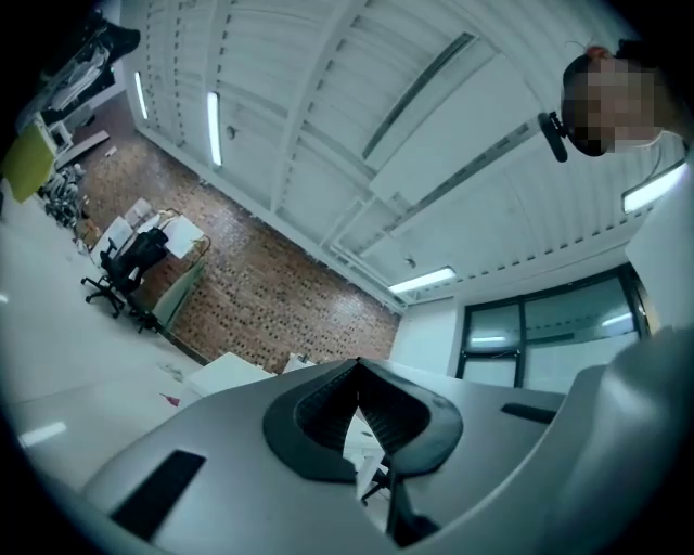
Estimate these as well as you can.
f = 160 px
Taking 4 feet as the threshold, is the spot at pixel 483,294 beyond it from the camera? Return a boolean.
true
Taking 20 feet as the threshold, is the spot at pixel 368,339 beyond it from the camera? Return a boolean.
false
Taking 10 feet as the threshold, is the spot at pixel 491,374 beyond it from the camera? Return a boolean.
false
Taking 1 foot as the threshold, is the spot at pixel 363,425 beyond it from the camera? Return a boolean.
true
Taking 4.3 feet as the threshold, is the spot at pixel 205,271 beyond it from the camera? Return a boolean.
true
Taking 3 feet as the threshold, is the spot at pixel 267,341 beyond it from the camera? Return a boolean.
true
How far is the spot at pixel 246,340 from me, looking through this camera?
6.8 feet
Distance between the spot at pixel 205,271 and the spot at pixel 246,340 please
4.1 feet
